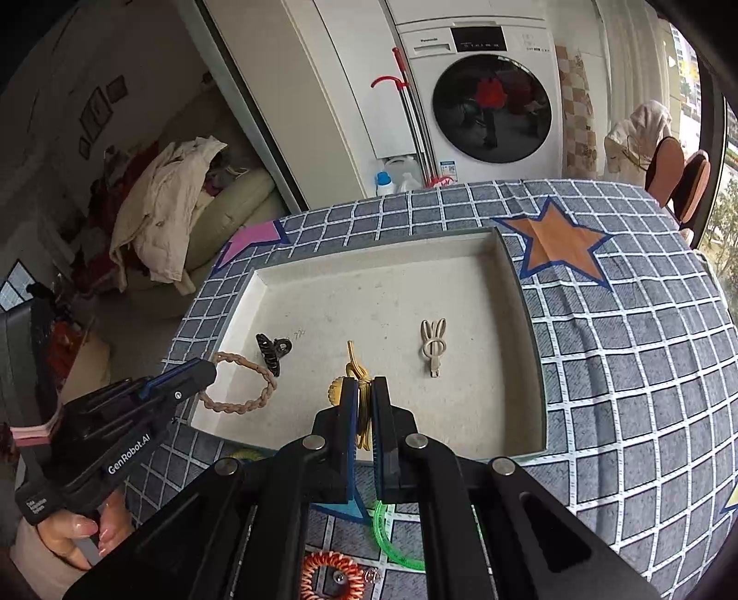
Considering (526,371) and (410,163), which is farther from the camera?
(410,163)

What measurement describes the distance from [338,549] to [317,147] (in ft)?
3.553

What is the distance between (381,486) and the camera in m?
0.062

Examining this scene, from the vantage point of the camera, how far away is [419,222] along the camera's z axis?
34.5cm

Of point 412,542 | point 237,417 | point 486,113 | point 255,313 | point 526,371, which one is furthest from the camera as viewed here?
point 486,113

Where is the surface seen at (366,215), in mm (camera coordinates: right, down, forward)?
(7, -145, 394)

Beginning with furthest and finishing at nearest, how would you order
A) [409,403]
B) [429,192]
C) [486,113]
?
[486,113] → [429,192] → [409,403]

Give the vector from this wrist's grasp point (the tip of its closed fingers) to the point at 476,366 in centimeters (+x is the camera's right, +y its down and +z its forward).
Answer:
(9.0, 0.4, 8.0)

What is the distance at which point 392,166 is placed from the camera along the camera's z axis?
3.949ft

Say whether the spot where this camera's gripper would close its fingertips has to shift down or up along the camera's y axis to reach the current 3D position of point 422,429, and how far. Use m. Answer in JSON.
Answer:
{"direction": "down", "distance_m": 0.047}

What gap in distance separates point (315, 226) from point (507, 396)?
35.6cm

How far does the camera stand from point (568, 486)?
0.420 ft

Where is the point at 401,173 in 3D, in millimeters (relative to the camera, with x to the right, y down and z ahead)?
(187, -658, 1192)

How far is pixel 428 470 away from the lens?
0.060 m

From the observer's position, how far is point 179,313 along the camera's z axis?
1223 millimetres

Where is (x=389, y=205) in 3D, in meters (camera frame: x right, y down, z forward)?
(0.041, -0.160, 0.390)

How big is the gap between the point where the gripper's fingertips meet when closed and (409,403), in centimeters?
9.3

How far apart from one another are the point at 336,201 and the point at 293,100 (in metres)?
0.457

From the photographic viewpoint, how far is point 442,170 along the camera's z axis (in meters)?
1.114

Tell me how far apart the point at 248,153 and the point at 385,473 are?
1.324 m

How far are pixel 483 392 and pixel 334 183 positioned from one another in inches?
40.16

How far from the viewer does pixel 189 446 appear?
0.247 metres

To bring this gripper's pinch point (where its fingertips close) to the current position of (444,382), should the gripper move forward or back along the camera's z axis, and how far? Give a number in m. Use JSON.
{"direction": "forward", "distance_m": 0.081}

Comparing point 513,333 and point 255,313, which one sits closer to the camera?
point 513,333

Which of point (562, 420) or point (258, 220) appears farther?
point (258, 220)

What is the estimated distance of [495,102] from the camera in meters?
0.780

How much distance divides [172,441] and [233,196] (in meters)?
0.902
